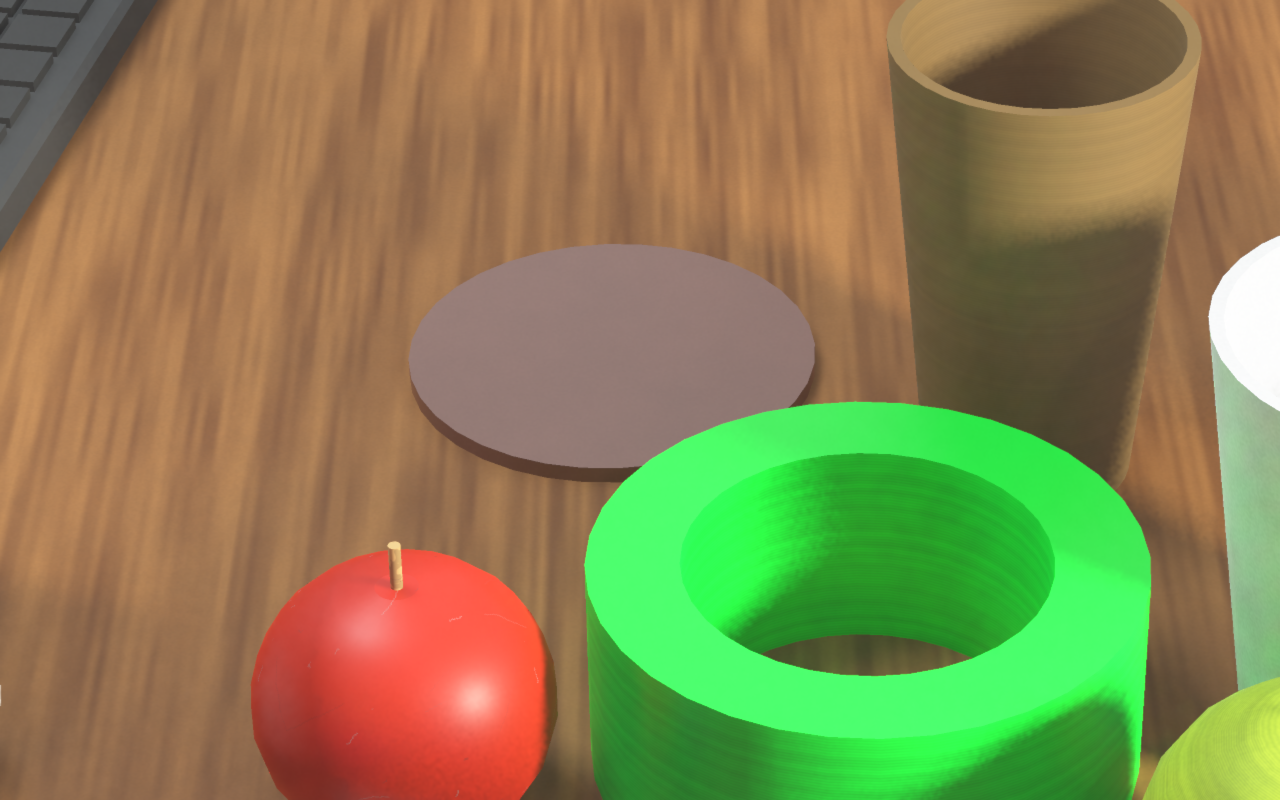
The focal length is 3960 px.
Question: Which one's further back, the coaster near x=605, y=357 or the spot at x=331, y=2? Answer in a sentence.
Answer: As for the coaster near x=605, y=357 and the spot at x=331, y=2, the farther away is the spot at x=331, y=2.

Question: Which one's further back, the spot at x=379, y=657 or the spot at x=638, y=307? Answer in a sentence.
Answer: As for the spot at x=379, y=657 and the spot at x=638, y=307, the farther away is the spot at x=638, y=307.

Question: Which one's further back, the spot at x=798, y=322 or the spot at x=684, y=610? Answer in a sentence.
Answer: As for the spot at x=798, y=322 and the spot at x=684, y=610, the farther away is the spot at x=798, y=322.

